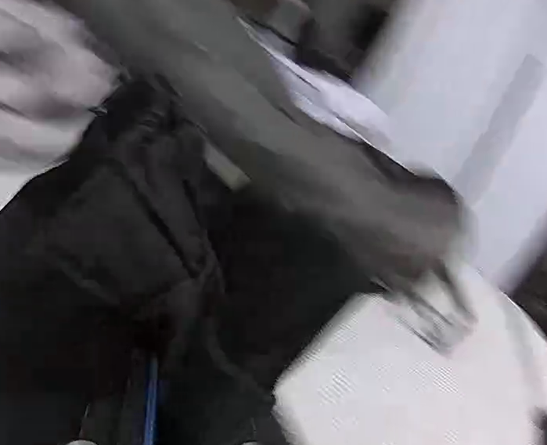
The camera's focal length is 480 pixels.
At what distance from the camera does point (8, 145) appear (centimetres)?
roughly 57.0 centimetres
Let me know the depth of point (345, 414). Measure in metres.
roughly 0.471 metres
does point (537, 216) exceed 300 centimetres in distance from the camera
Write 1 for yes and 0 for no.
0
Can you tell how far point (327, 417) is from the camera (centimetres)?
roughly 45.4 centimetres
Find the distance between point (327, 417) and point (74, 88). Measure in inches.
roughly 20.9 inches
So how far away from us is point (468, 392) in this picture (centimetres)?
roughly 61.4 centimetres
